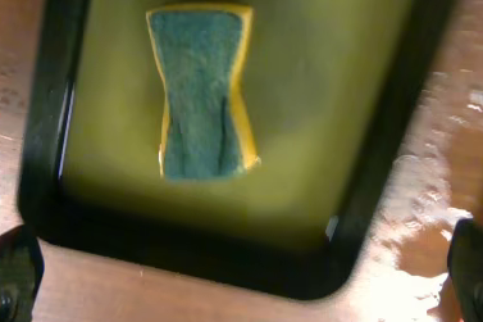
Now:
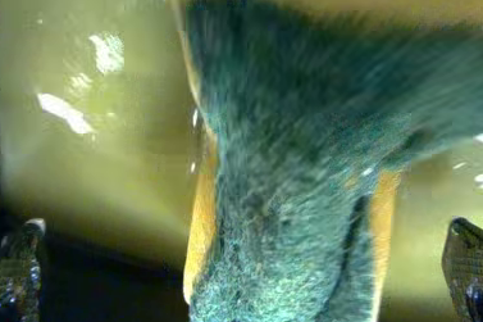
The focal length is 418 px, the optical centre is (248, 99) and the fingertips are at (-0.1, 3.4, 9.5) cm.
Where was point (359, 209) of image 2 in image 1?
[224, 100]
